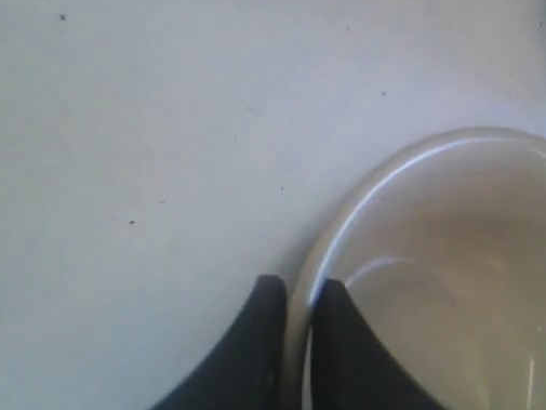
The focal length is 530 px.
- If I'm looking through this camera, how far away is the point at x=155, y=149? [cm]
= 17.7
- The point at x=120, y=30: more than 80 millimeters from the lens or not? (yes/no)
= Yes.
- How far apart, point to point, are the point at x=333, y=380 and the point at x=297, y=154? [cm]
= 12.4
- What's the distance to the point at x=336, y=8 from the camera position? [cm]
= 19.5
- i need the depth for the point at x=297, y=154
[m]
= 0.196
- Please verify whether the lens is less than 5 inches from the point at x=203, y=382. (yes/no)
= Yes.
